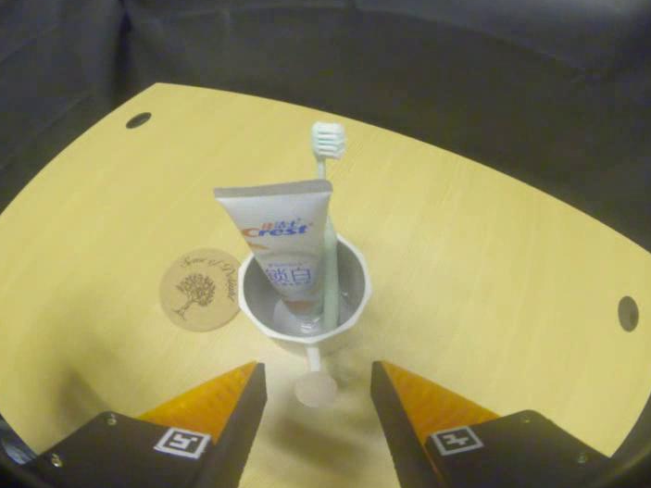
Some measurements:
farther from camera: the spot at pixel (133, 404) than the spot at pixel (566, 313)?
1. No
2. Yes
1
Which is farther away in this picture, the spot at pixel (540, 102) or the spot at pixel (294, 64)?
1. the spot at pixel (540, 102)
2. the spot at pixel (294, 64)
2
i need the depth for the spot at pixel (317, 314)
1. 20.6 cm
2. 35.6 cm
1
